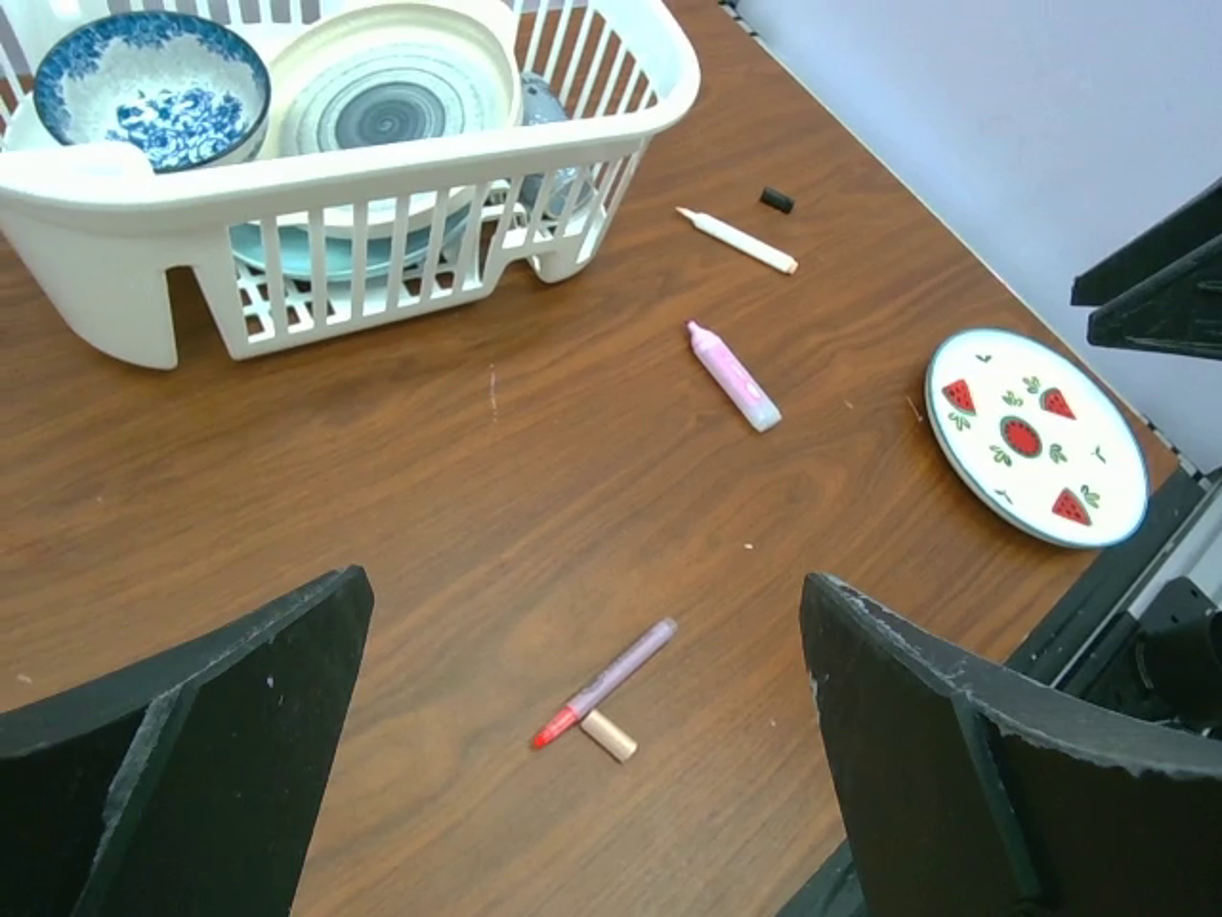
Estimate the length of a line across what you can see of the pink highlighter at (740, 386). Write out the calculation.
Actual span ≈ 9.9 cm
Opposite edges: (688, 323), (771, 425)
Span in pixels = √((771 − 688)² + (425 − 323)²) = 132 px
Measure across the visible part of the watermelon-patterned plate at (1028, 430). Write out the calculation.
Actual span ≈ 20.6 cm
Opposite edges: (936, 351), (1137, 527)
Span in pixels = √((1137 − 936)² + (527 − 351)²) = 267 px
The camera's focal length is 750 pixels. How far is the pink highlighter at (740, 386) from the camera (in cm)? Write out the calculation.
Depth = focal length × actual span / span in pixels = 750 × 9.9 / 132 = 56.2 cm
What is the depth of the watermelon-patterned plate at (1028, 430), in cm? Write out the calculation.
Depth = focal length × actual span / span in pixels = 750 × 20.6 / 267 = 57.9 cm
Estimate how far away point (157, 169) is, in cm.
43.7
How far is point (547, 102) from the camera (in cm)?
53.7
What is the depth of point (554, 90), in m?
0.580
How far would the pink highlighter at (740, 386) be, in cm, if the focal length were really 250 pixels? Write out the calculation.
Depth = focal length × actual span / span in pixels = 250 × 9.9 / 132 = 18.8 cm
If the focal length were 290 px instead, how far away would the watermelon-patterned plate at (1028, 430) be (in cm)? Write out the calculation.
Depth = focal length × actual span / span in pixels = 290 × 20.6 / 267 = 22.4 cm
